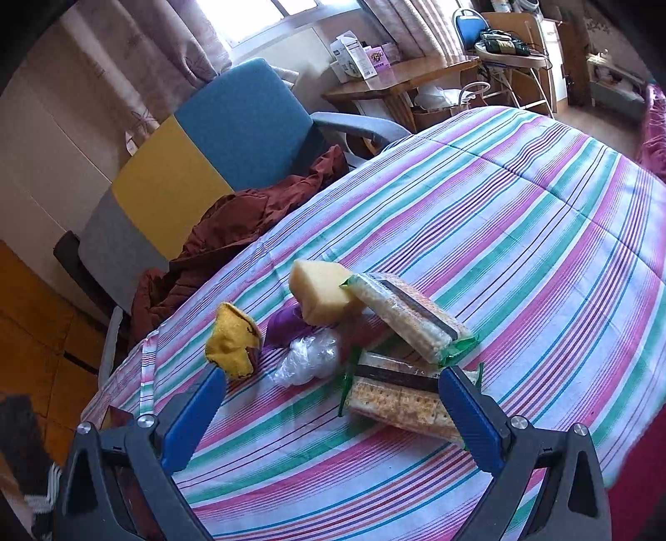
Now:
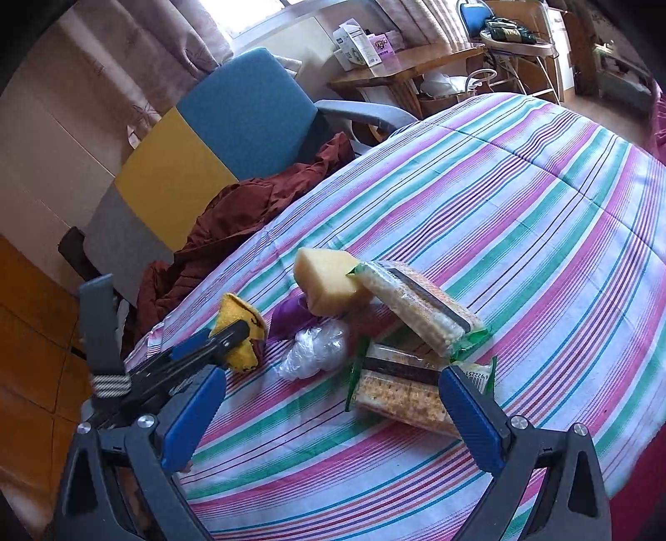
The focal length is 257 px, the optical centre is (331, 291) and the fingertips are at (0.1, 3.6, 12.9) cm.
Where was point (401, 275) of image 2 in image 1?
[391, 286]
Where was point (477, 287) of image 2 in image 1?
[465, 297]
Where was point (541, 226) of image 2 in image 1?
[528, 238]
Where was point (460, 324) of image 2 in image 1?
[447, 332]
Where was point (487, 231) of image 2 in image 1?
[476, 243]
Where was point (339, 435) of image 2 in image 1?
[332, 440]
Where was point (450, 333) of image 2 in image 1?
[438, 341]
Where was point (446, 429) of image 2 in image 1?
[436, 432]
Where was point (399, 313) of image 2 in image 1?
[390, 323]
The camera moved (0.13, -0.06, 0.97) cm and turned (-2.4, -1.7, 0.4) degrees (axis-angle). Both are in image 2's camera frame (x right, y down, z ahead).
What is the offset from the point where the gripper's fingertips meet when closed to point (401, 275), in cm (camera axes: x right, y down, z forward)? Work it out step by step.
Same point in image 1: (391, 286)
Lens distortion: small
With the camera's turn undone = (391, 286) rotated by (2.4, 1.7, -0.4) degrees = (399, 275)
Disparity in x = 399 - 401 = -2 px, too small to triangulate
Estimated depth: about 18.7 cm
Right of the camera = (x - centre x) * depth / focal length = (401 - 331) * 18.7 / 257 = 5.1 cm
Down from the camera = (y - centre y) * depth / focal length = (275 - 291) * 18.7 / 257 = -1.2 cm
From the fingertips = (right, down, depth) - fingertips = (5.1, -1.2, 18.7) - (0.1, 3.6, 12.9) = (5.0, -4.8, 5.8) cm
Would closing now pinch that exact spot? no
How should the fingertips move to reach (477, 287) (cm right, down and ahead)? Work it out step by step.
Same point in image 1: (465, 297)
Lens distortion: too large to triangulate
Estimated depth: about 18.8 cm
Right of the camera: about 12.1 cm
Down from the camera: about -0.4 cm
From the fingertips = (right, down, depth) - fingertips = (12.1, -0.4, 18.8) - (0.1, 3.6, 12.9) = (12.0, -4.0, 5.9) cm
Would closing now pinch that exact spot? no
